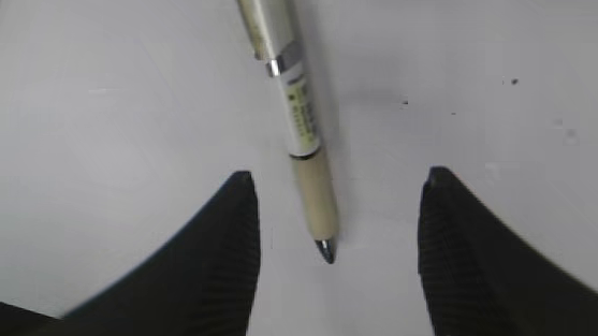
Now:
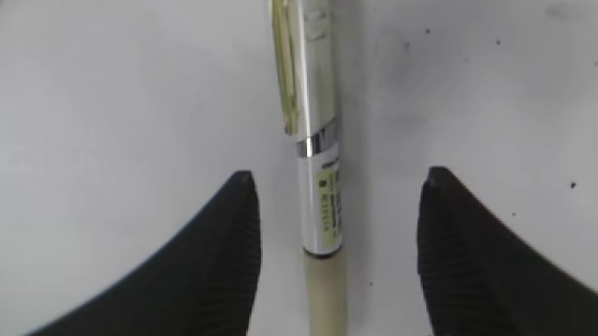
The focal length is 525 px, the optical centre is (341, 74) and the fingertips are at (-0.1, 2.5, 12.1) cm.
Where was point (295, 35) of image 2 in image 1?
out of view
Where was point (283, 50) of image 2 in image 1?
out of view
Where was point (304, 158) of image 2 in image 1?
[273, 77]
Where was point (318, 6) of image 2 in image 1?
out of view
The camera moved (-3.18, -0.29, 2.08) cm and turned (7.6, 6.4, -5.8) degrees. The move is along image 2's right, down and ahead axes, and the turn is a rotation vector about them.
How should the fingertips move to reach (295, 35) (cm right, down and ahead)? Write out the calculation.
In image 1: out of view, so can't triangulate
Depth by eye ≈ 13.1 cm
Right of the camera = (x - centre x) × depth / focal length = (295 - 341) × 13.1 / 525 = -1.1 cm
Down from the camera = (y - centre y) × depth / focal length = (35 - 74) × 13.1 / 525 = -1.0 cm
Offset = (right, down, depth) - fingertips = (-1.1, -1.0, 13.1) - (-0.1, 2.5, 12.1) = (-1.0, -3.5, 1.0) cm
If I closed now, would that point be between the fingertips? no
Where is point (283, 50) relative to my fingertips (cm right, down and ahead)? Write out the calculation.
In image 1: out of view, so can't triangulate
Depth by eye ≈ 13.5 cm
Right of the camera = (x - centre x) × depth / focal length = (283 - 341) × 13.5 / 525 = -1.5 cm
Down from the camera = (y - centre y) × depth / focal length = (50 - 74) × 13.5 / 525 = -0.6 cm
Offset = (right, down, depth) - fingertips = (-1.5, -0.6, 13.5) - (-0.1, 2.5, 12.1) = (-1.4, -3.1, 1.4) cm
If I closed now, would that point be between the fingertips? no
